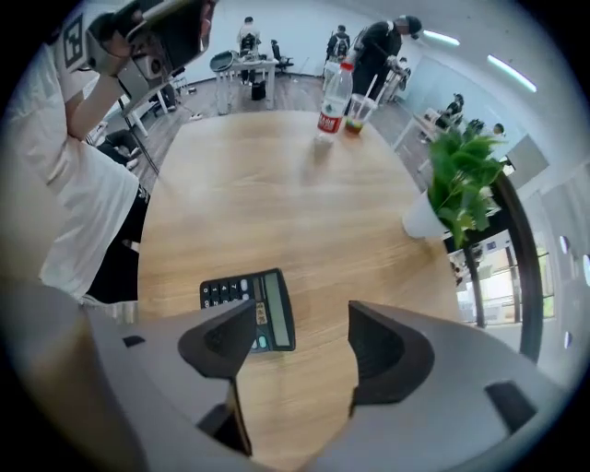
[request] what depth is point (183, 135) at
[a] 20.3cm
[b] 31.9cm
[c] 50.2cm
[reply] b
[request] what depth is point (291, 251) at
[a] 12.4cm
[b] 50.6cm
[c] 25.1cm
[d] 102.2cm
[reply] c
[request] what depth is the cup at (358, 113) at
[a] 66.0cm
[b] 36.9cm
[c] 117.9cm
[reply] b
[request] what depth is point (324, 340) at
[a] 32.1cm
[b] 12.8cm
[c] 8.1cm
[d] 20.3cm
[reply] d
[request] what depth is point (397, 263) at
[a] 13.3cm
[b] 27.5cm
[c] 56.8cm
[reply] b
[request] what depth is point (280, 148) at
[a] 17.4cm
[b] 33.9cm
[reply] b
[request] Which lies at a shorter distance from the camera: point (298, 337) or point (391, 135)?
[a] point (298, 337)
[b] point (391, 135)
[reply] a
